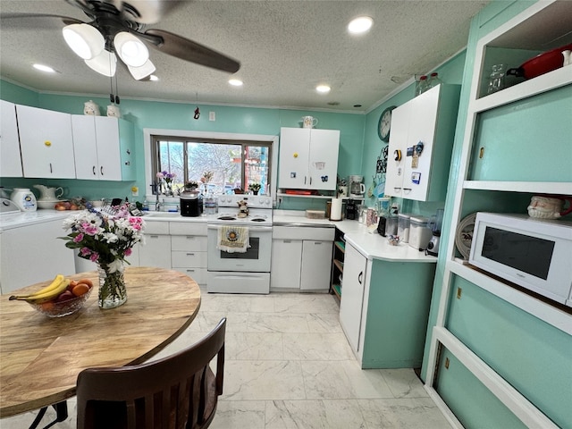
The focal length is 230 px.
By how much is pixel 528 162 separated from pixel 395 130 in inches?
47.6

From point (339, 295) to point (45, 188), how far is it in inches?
158

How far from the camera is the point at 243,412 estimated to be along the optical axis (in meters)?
1.41

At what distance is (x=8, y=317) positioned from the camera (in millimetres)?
1010

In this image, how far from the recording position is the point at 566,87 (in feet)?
3.02

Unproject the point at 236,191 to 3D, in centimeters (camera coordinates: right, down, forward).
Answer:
(-73, -34, 336)

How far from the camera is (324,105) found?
3104mm

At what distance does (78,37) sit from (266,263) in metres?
2.39

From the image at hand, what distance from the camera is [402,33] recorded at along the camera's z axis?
60.6 inches

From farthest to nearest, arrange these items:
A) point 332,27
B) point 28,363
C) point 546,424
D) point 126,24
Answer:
point 332,27
point 126,24
point 546,424
point 28,363

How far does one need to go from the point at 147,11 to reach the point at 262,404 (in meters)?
2.44

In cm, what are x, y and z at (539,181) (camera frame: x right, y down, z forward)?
(111, -14, 100)

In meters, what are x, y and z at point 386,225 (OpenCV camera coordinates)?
(0.99, 0.11, 2.24)

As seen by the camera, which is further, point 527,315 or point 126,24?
point 126,24

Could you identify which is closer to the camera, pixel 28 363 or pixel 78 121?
pixel 28 363

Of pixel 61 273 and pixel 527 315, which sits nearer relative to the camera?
pixel 527 315

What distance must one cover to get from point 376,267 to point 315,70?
5.97 ft

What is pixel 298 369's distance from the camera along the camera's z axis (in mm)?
1751

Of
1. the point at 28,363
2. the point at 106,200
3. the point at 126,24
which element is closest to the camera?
the point at 28,363

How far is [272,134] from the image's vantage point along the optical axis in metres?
3.30

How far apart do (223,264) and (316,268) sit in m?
1.16

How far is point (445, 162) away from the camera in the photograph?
1.67 metres

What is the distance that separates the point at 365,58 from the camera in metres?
1.87
